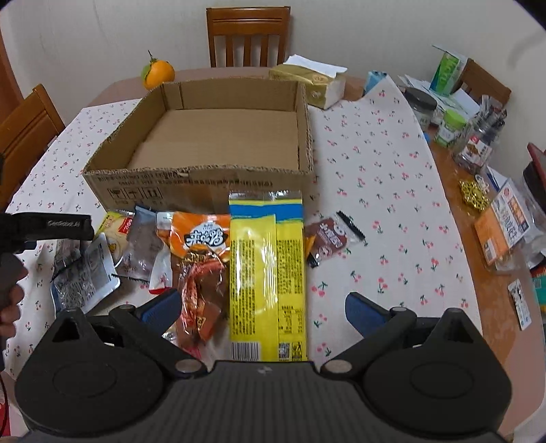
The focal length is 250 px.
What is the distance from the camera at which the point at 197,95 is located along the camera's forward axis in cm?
39.1

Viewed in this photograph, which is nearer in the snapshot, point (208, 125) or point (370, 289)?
point (370, 289)

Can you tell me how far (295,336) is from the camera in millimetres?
198

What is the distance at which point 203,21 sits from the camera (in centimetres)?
88.8

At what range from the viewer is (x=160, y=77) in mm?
463

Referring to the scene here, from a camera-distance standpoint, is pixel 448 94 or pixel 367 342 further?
pixel 448 94

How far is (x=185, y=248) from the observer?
9.56 inches

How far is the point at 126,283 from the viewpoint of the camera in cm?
24.2

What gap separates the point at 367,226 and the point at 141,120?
0.361 m

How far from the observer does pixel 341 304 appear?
23.5cm

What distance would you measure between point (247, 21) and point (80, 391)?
129.0 centimetres

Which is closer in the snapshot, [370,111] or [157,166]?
[157,166]

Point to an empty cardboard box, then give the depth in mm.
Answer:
(205, 172), 226 mm

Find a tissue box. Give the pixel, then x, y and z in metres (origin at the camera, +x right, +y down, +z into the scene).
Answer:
[311,83], at (0.087, -0.277, 0.405)

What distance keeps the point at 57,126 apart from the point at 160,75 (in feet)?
1.039

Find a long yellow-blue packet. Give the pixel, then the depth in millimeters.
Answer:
(266,273), 213 millimeters

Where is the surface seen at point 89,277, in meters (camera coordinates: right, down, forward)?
(-0.186, 0.047, 0.221)

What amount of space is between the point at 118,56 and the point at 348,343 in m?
1.637

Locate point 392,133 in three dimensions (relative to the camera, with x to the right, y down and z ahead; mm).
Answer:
(238, -187, 401)

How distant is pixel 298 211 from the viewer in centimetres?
23.3

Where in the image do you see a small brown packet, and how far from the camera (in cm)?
(329, 239), 27.1 cm

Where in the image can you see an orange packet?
(200, 239)
